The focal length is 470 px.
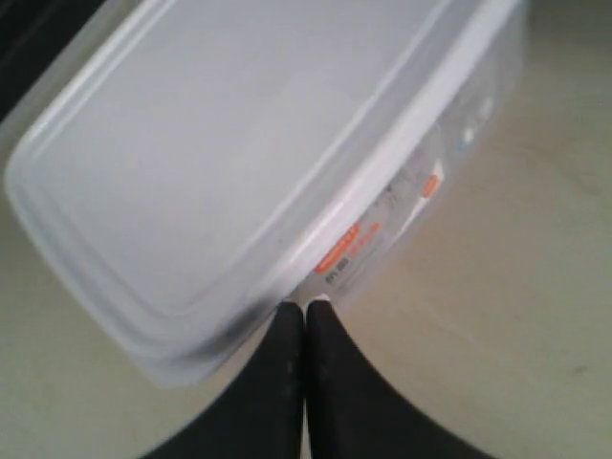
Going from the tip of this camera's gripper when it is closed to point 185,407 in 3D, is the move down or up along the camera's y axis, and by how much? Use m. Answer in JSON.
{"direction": "down", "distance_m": 0.044}

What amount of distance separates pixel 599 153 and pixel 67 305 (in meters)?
0.24

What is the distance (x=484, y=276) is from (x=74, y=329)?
0.591 ft

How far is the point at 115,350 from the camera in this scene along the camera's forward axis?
0.20 m

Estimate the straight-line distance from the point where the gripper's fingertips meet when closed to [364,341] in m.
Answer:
0.06

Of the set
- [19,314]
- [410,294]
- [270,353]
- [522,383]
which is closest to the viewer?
[270,353]

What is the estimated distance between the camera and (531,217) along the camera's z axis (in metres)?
0.17

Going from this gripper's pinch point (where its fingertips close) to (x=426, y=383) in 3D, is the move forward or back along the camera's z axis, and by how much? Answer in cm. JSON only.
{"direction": "forward", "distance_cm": 3.5}

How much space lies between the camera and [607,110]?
0.18m

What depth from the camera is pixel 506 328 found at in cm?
15.4

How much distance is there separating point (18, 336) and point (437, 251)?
200 millimetres

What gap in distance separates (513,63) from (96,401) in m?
0.23

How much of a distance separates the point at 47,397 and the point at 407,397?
15.5cm

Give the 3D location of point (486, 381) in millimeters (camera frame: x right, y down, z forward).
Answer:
(57, 54, 149)

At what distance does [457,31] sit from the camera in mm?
138

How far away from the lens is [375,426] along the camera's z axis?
66 millimetres

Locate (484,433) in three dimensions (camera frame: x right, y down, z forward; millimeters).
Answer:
(54, 67, 142)

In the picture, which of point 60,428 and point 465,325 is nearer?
point 465,325

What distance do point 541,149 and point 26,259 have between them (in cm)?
25.5

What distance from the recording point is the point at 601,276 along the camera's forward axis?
151 millimetres

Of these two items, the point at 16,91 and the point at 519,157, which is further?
the point at 16,91

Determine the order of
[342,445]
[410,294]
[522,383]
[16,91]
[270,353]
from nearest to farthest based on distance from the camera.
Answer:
[342,445]
[270,353]
[522,383]
[410,294]
[16,91]

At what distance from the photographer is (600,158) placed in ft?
0.56

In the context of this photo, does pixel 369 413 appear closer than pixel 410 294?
Yes

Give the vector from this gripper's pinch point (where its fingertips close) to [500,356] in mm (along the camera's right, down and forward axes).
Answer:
(63, 15, 31)

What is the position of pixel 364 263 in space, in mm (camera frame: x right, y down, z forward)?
(23, 20, 176)

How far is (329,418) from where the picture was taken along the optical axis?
6.9 cm
